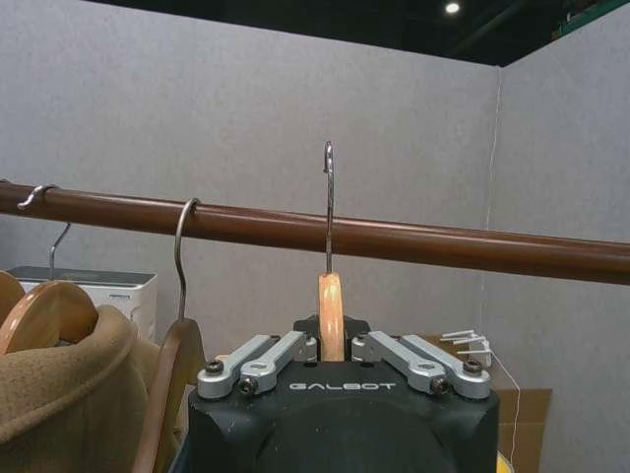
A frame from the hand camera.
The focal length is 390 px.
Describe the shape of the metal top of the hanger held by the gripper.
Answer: It is a long, straight stem that curves into a hook at the top.
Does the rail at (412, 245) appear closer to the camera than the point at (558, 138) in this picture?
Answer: yes
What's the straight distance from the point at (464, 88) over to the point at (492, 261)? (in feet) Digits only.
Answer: 4.9
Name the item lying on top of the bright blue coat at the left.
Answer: The coat at the left is tan rather than bright blue, and it is hanging on a wooden hanger with nothing plainly lying on top of it.
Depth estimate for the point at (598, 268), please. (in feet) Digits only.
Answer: 0.7
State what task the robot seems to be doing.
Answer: It seems to be hanging a hanger on a clothes rail or taking one off it.
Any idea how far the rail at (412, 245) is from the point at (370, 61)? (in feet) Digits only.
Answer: 4.5
